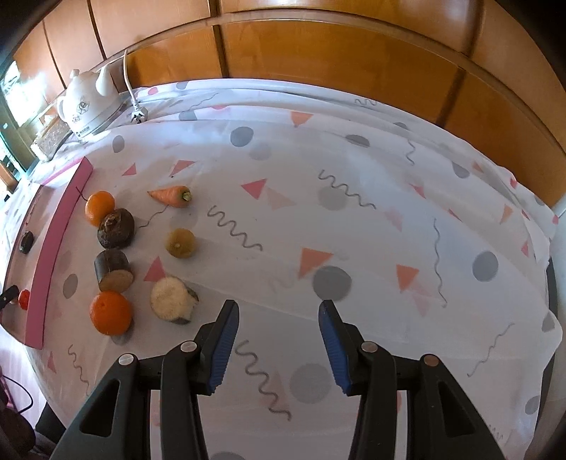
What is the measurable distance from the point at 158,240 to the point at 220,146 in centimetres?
13.9

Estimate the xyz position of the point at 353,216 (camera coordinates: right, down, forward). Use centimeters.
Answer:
(7.1, -2.9, 19.5)

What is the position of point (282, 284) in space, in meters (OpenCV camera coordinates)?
(0.003, 0.029, 0.168)

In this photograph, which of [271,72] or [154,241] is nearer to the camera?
[154,241]

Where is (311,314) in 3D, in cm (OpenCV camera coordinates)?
(2.5, 5.1, 15.6)

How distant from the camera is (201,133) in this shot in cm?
24.9

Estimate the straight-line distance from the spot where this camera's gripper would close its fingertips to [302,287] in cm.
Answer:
4.1

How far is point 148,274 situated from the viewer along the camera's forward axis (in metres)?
0.172

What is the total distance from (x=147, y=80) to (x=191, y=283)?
511mm

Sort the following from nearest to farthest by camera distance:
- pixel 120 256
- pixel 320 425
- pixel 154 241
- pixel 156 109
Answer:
pixel 320 425, pixel 120 256, pixel 154 241, pixel 156 109

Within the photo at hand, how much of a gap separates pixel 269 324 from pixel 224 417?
0.270 ft

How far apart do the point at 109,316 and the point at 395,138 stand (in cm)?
32.7

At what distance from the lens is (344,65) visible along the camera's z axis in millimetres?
233

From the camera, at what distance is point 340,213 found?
0.197 m

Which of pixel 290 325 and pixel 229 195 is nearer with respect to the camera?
pixel 290 325

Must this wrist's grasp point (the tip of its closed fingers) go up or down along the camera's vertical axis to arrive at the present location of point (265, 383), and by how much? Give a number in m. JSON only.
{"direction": "down", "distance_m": 0.061}

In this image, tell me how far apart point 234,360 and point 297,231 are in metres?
0.118

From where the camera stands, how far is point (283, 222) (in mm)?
194

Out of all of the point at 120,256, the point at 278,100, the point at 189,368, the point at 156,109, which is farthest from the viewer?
the point at 156,109

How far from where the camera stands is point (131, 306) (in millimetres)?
157

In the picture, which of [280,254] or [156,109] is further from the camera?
[156,109]

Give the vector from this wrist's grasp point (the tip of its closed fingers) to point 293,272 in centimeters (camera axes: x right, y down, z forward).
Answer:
(1.1, -1.6, 4.3)

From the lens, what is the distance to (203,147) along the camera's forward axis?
0.246 meters

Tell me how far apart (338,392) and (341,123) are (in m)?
0.260

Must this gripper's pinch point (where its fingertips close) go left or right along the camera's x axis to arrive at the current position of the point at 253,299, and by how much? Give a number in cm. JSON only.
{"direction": "left", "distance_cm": 2.0}

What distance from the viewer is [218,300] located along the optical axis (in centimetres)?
16.3

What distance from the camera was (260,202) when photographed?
0.673 feet
